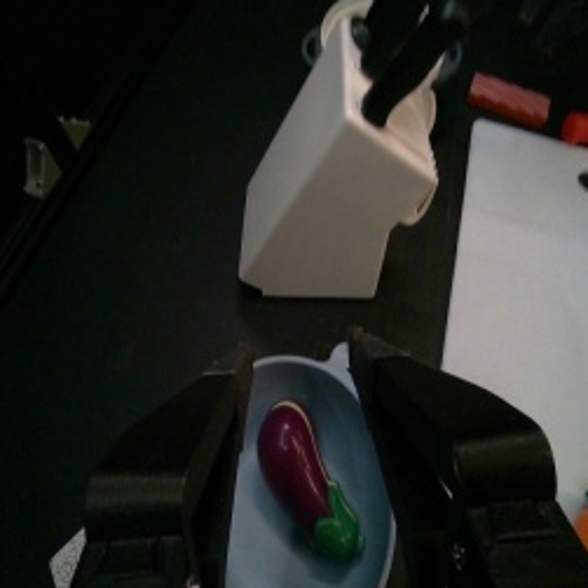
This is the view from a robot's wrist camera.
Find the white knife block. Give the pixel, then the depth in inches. x=345, y=169, 9.0 inches
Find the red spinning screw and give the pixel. not in the image
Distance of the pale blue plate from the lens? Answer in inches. 10.3
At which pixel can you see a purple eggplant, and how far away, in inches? x=296, y=465, 9.8 inches
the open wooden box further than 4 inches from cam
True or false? open wooden box not visible
